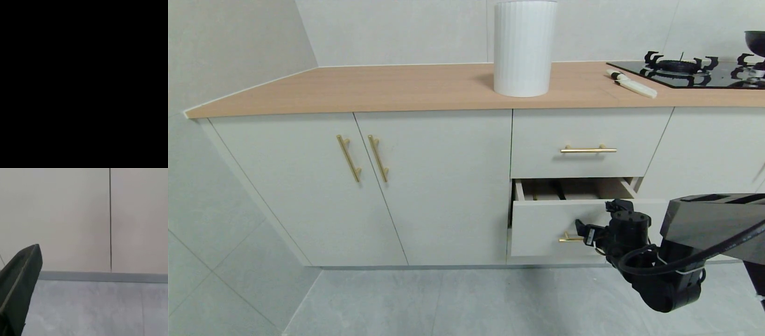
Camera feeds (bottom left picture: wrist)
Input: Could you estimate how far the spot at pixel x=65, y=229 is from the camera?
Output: approx. 31.1 inches
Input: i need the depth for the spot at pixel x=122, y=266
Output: approx. 34.8 inches
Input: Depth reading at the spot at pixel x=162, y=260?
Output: approx. 32.9 inches
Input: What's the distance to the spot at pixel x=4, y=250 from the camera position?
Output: approx. 34.8 inches
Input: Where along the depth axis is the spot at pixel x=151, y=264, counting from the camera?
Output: approx. 33.9 inches
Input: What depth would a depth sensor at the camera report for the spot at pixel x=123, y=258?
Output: approx. 33.6 inches
